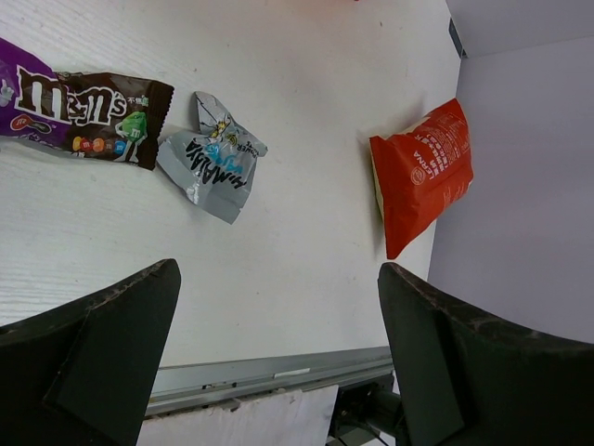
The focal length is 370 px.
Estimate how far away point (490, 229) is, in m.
0.796
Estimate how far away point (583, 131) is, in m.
0.731
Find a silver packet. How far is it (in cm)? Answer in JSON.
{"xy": [212, 158], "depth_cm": 29.9}
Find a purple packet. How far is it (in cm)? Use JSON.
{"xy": [83, 110], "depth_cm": 21.1}
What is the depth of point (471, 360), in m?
0.071
